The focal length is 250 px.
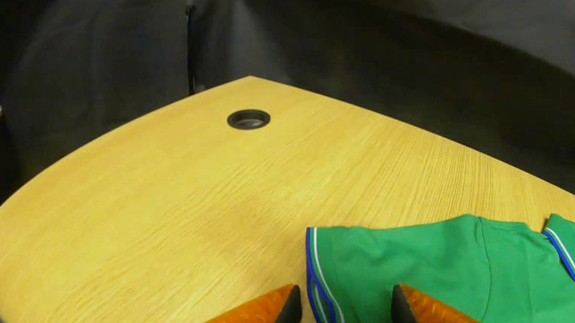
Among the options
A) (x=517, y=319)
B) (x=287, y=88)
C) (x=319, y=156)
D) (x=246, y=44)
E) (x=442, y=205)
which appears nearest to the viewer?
(x=517, y=319)

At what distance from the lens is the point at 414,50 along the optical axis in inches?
11.27

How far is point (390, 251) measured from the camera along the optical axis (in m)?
0.144

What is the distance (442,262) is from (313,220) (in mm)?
105

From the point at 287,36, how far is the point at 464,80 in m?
0.327

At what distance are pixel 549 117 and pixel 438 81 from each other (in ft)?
0.623

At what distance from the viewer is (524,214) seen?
0.525 feet

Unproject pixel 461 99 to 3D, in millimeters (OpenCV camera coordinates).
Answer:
(250, -110, 278)

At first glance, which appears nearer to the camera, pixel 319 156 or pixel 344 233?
pixel 344 233

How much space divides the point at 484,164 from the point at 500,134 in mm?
90

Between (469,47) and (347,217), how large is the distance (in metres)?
0.305

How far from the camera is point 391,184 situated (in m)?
0.209

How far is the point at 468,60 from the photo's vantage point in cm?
23.8

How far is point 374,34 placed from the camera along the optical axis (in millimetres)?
310

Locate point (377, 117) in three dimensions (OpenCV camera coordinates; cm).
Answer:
(12.5, -7.2, 32.1)

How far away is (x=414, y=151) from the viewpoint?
0.830 ft

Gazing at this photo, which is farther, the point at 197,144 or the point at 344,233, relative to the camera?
the point at 197,144

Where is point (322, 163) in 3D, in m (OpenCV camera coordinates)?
(0.034, 0.002, 0.234)

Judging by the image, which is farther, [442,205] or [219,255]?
[442,205]

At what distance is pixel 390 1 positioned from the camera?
25.7cm

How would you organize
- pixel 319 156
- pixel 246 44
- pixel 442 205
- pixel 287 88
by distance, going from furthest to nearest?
pixel 246 44 > pixel 287 88 > pixel 319 156 > pixel 442 205

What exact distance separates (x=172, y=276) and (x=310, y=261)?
10.0cm

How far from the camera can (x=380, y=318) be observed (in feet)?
0.341
